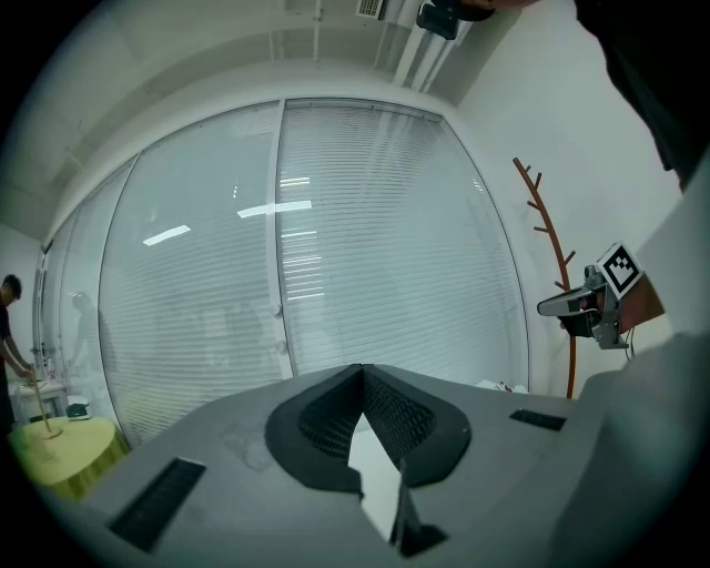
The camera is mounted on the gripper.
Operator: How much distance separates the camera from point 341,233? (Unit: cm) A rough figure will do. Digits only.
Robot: 49
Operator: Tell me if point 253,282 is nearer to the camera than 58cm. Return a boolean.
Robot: true
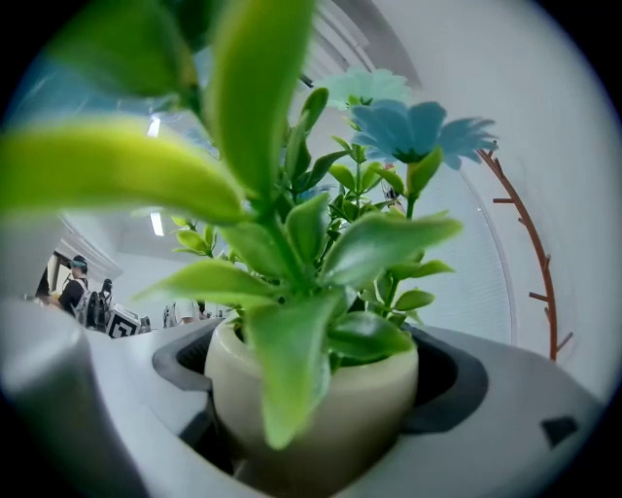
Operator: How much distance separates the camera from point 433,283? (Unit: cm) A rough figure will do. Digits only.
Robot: 56
